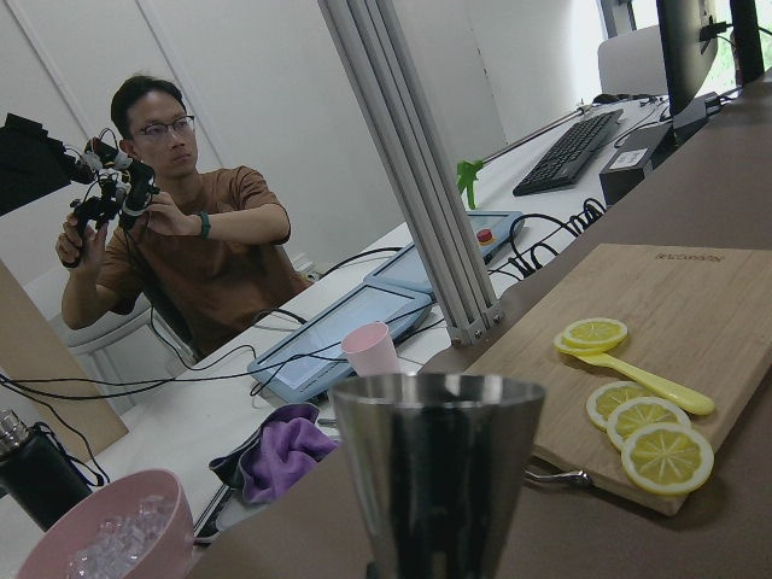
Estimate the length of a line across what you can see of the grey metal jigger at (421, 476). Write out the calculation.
Actual size: about 4.0 cm
Edges: (352, 476), (522, 476)
Size in pixels = 522 - 352 = 170 px
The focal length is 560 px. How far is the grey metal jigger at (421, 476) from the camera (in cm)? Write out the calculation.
Distance = focal length * actual size / size in pixels = 560 * 4.0 / 170 = 13.2 cm
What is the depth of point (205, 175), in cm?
156.2
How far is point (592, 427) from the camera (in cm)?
44.5
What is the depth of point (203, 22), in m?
2.31
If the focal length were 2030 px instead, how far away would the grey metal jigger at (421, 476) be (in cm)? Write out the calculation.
Distance = focal length * actual size / size in pixels = 2030 * 4.0 / 170 = 47.8 cm
